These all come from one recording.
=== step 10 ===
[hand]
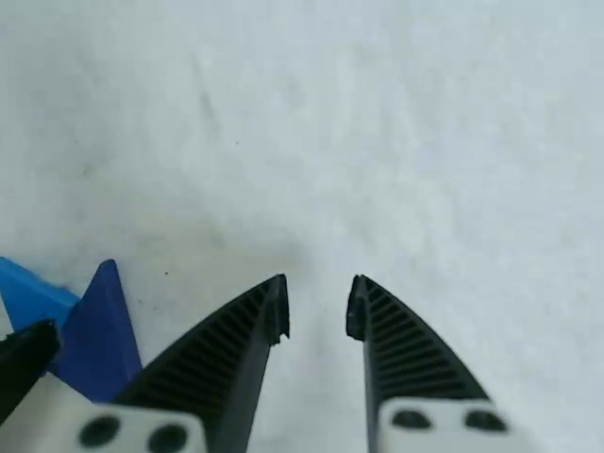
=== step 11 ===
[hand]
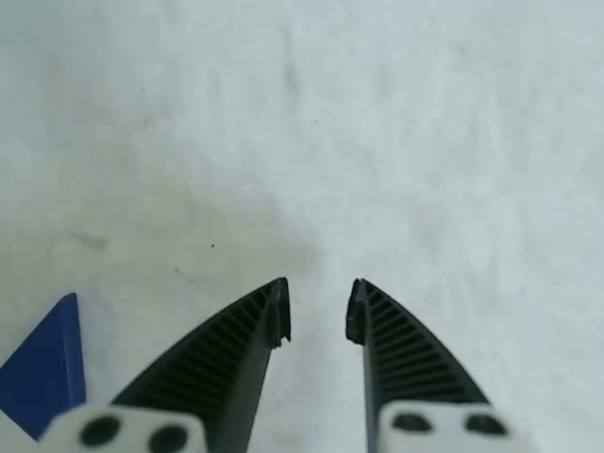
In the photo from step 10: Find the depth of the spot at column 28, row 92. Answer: 0.152 meters
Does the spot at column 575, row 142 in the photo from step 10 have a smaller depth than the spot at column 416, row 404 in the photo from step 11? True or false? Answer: False
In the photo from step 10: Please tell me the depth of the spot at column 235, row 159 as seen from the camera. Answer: 0.149 meters
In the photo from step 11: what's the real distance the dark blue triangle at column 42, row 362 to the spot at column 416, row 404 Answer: 0.129 meters
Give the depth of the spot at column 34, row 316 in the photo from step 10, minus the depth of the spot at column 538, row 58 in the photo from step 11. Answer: 0.022 meters
